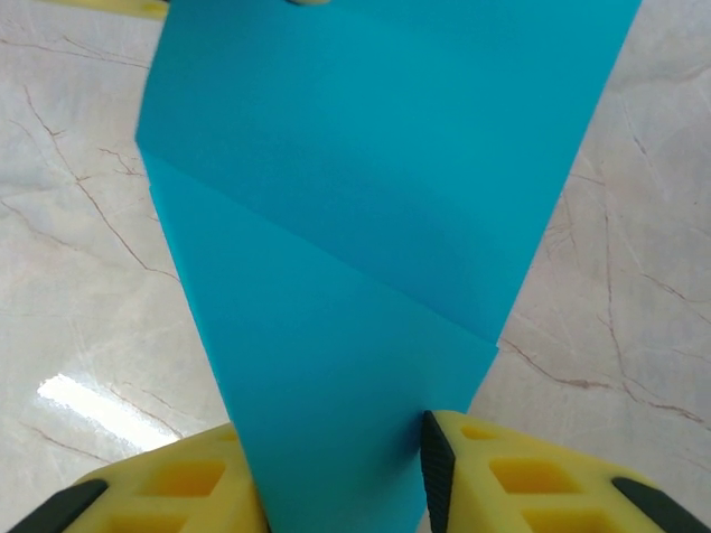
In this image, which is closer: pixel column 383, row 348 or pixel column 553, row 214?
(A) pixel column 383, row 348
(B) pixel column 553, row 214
(A)
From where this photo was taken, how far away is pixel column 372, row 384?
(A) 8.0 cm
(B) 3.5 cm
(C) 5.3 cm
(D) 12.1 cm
(A)
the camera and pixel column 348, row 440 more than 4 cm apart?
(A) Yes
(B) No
(A)
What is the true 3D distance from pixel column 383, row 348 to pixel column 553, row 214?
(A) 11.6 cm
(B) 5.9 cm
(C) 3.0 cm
(B)
